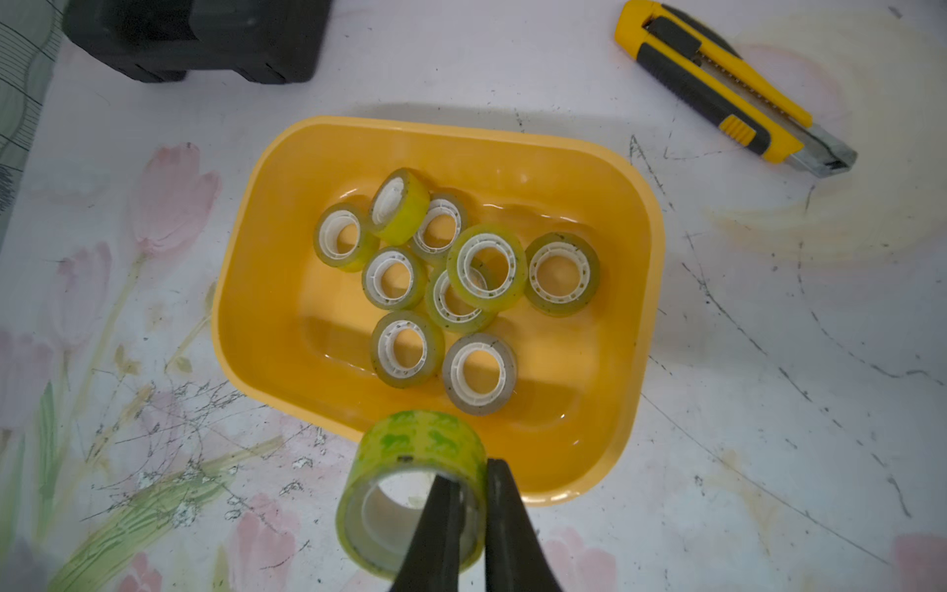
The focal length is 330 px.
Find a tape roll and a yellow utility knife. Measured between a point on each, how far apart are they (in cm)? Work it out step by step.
Tape roll: pixel (340, 216), depth ≈ 25.3 cm
Yellow utility knife: pixel (678, 50), depth ≈ 20.5 cm
Difference in the image plane ≈ 24.3 cm
Depth difference = 25.3 − 20.5 = 4.8 cm
Distance = √(difference in the image plane² + depth difference²) = √(24.3² + 4.8²) = 24.8 cm
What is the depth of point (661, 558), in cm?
18.7
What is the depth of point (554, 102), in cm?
24.1
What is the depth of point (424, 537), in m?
0.067
